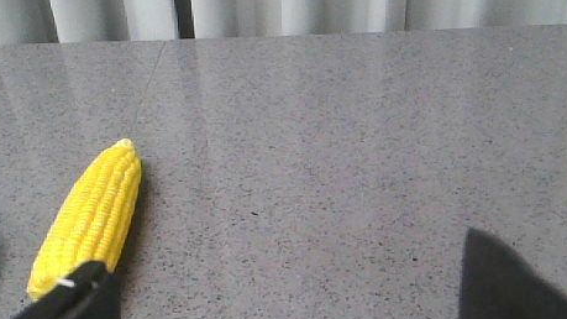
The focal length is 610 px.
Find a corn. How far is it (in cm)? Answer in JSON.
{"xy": [89, 230], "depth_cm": 39.1}
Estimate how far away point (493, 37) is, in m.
0.752
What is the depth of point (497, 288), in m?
0.099
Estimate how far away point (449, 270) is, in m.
0.415
